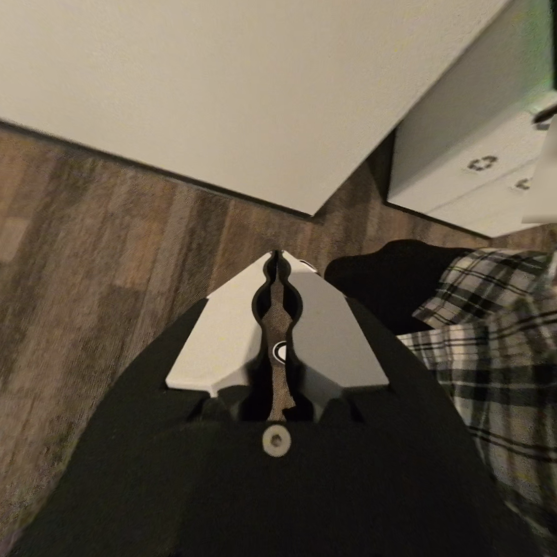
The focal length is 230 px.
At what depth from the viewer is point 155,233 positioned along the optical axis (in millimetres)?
1037

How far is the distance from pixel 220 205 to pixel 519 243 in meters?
1.89

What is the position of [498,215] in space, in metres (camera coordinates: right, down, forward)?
(1.138, -0.326, 1.209)

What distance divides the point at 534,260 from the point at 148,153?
1.16m

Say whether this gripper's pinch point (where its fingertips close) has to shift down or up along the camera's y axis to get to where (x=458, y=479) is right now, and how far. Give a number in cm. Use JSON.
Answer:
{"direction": "down", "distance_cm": 5.6}

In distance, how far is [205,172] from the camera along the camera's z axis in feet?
3.24

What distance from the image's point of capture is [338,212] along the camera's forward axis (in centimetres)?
125.9

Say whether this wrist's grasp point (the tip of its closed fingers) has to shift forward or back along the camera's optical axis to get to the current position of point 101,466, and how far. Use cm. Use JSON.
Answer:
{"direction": "back", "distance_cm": 10.3}

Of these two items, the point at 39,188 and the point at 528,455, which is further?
the point at 39,188

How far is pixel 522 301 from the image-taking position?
229 millimetres

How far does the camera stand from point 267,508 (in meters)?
0.04

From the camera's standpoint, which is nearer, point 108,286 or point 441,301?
point 441,301

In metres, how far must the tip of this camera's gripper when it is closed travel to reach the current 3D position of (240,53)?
0.60

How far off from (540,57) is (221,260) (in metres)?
1.25

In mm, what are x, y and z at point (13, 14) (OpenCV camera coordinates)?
(-605, -601, 533)

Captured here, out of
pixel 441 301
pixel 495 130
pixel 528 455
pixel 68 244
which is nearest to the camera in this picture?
pixel 528 455

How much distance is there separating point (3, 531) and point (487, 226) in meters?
2.48

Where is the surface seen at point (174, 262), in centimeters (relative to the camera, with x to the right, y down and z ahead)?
(-46.3, -7.2, 104.0)

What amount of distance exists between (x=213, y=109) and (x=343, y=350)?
0.80m

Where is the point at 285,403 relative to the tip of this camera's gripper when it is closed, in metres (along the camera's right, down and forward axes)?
(0.031, 0.582, 0.910)

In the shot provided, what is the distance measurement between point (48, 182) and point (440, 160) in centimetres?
164.0

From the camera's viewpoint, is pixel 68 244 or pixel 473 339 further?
pixel 68 244

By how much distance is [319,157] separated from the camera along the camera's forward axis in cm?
76.0

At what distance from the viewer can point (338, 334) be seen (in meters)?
0.08

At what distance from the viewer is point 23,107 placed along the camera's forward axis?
32.34 inches

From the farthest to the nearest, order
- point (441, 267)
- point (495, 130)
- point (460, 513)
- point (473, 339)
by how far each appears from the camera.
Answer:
point (495, 130) → point (441, 267) → point (473, 339) → point (460, 513)

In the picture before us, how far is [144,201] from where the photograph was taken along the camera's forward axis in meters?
1.04
